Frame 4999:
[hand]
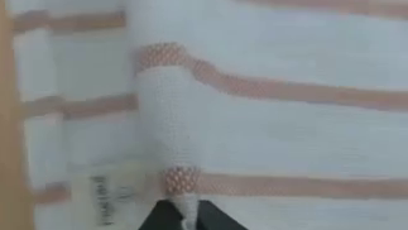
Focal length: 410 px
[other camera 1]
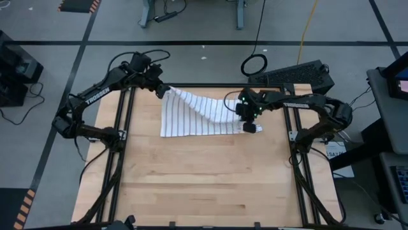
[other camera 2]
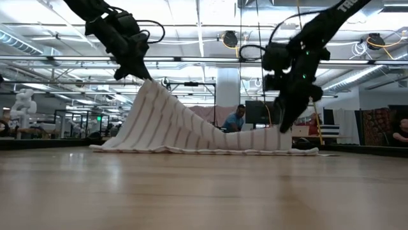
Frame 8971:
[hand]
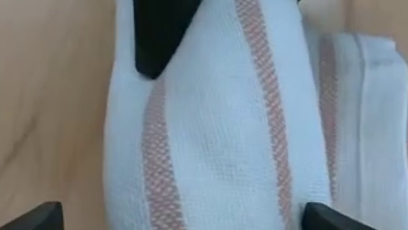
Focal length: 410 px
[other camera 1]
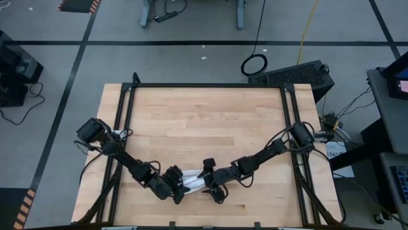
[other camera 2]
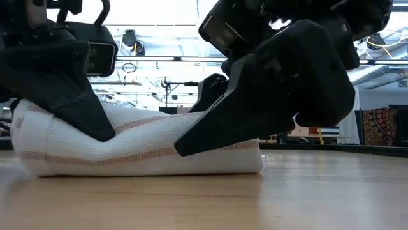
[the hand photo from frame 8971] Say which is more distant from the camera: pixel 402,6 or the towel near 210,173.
I'd go with pixel 402,6.

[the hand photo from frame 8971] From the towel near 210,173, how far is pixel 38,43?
Close to 11 cm.

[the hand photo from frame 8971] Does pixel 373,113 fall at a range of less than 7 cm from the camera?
No.

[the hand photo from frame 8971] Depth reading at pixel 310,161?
It's 11 cm away.

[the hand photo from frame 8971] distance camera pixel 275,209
It's about 10 cm away.

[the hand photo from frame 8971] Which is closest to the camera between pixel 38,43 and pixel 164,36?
That would be pixel 164,36.

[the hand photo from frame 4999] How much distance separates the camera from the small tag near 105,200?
Maybe 15 cm.

